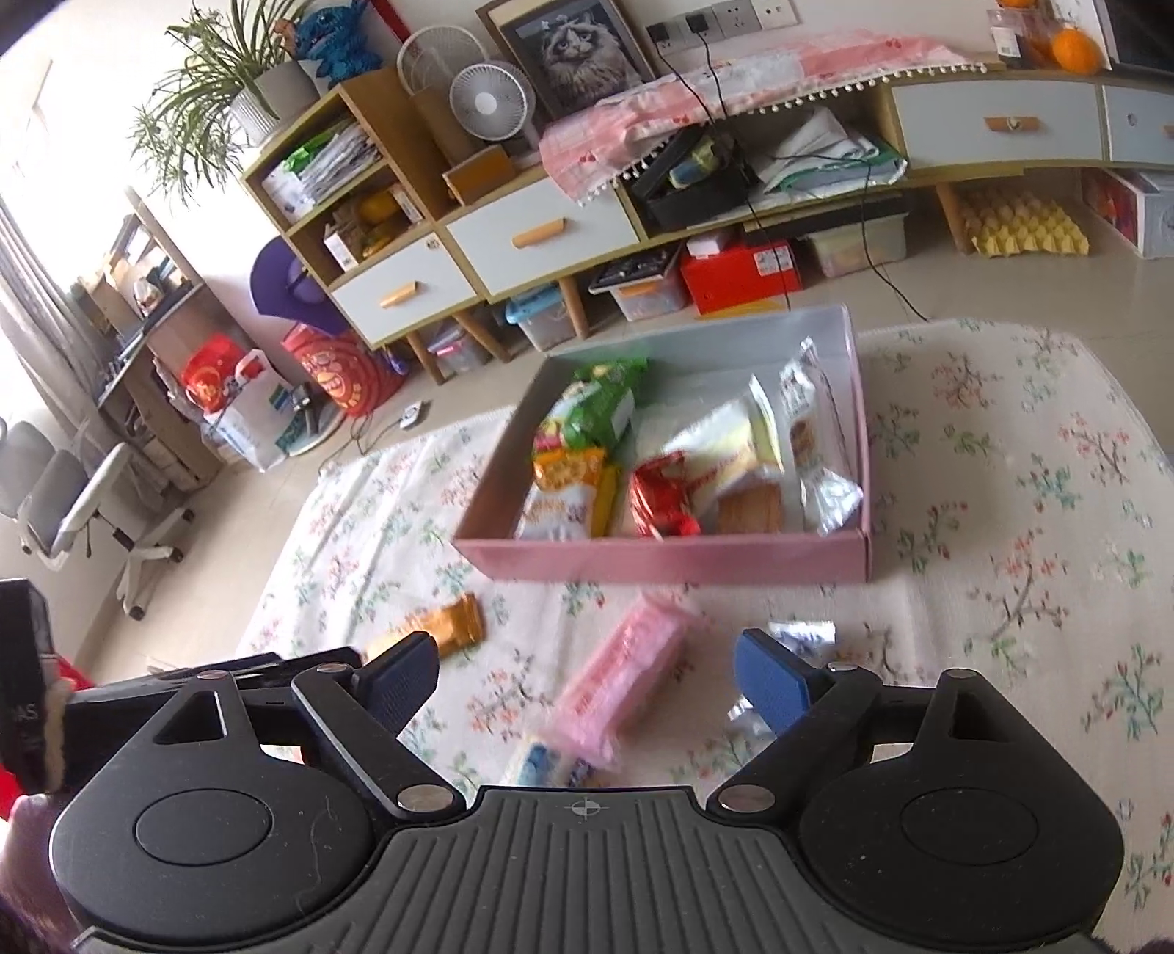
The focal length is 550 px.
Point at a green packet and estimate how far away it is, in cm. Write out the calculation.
Location: (593, 412)
Edges: (565, 389), (625, 429)
Size in the image = sqrt((625 - 565)^2 + (429 - 389)^2) = 72 px
Physical size ≈ 5.2 cm
Distance from the camera = focal length * physical size / size in the image = 550 * 5.2 / 72 = 39.7 cm
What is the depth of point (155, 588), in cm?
172.6
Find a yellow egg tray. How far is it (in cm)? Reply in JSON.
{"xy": [1004, 220], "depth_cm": 77.6}
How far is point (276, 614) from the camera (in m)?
0.478
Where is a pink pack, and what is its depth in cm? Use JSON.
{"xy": [621, 674], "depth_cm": 25.4}
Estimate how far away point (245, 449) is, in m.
1.670
